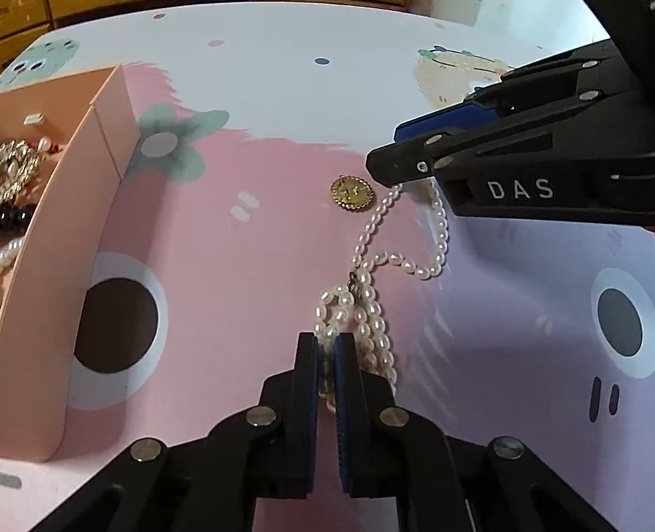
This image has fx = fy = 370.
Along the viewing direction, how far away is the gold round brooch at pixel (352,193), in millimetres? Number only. 172
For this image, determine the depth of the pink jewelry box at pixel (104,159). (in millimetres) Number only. 141
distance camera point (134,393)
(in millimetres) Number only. 114
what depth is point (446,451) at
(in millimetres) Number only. 63
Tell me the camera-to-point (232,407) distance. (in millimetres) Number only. 117
